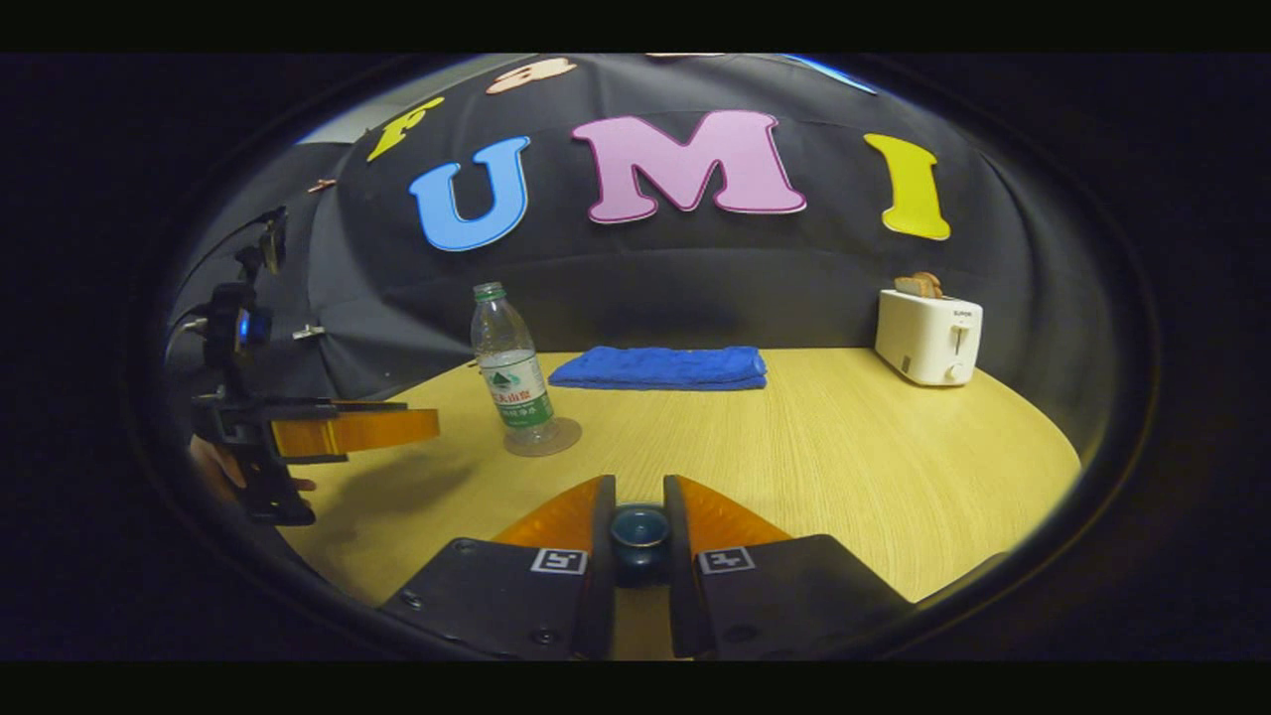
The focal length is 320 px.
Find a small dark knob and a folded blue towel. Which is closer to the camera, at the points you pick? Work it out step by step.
Small dark knob: pixel (638, 526), depth ≈ 10.2 cm
Folded blue towel: pixel (660, 366), depth ≈ 54.7 cm
Compare the depths: 10.2 < 54.7
Closer to the camera: small dark knob
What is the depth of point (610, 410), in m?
0.446
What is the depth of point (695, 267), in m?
0.558
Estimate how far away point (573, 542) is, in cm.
8.3
